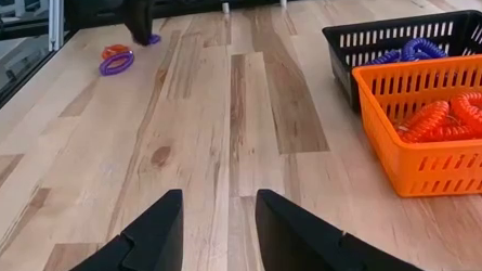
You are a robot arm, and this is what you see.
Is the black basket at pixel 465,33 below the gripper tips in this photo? no
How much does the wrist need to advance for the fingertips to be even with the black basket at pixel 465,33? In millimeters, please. 282mm
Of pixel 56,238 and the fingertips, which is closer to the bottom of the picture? pixel 56,238
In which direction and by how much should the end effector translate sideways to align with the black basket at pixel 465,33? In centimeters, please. 27.3cm to the right
